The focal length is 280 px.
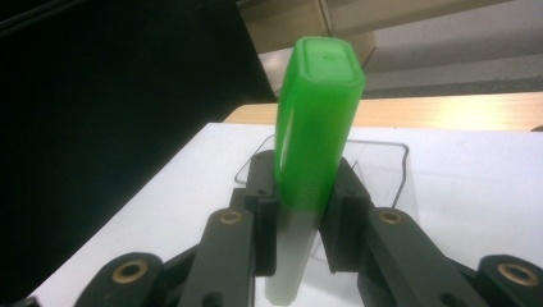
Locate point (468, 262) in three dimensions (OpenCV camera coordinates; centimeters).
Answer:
(15.1, 8.4, 21.1)

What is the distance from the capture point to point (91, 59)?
0.871 meters

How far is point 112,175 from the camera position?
0.924 m

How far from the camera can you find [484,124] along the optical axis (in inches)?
12.98

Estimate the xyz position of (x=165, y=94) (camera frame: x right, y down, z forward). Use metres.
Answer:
(-0.397, -0.225, 1.050)

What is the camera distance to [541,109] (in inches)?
12.38

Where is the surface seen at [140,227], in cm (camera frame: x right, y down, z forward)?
(-19.9, 11.2, 42.1)

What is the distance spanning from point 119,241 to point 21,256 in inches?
23.07

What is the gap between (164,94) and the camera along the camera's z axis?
1.048 m

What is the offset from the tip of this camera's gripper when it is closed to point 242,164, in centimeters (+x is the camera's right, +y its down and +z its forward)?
(-5.3, 1.0, 32.3)

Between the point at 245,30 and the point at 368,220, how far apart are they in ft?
4.595

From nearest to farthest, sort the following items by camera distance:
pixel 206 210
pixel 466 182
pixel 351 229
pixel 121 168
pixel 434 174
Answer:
1. pixel 351 229
2. pixel 466 182
3. pixel 434 174
4. pixel 206 210
5. pixel 121 168

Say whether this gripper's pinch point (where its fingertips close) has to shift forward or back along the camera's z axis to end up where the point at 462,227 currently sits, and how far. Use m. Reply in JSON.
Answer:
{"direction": "forward", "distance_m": 0.120}

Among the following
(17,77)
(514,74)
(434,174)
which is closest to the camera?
(434,174)

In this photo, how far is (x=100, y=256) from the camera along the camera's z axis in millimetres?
406

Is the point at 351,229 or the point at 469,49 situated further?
the point at 469,49

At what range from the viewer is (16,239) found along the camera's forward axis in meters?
0.749

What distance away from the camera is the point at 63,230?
822mm

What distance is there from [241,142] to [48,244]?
0.717m

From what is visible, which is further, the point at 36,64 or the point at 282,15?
the point at 282,15

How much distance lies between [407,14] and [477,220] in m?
1.484

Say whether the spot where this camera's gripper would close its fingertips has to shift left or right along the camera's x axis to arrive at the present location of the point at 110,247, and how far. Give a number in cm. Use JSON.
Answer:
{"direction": "left", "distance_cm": 24.7}

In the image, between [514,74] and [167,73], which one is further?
[514,74]

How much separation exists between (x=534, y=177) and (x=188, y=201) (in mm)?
399

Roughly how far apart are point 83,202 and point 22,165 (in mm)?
188

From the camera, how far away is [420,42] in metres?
1.955

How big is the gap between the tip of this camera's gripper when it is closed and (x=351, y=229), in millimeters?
40
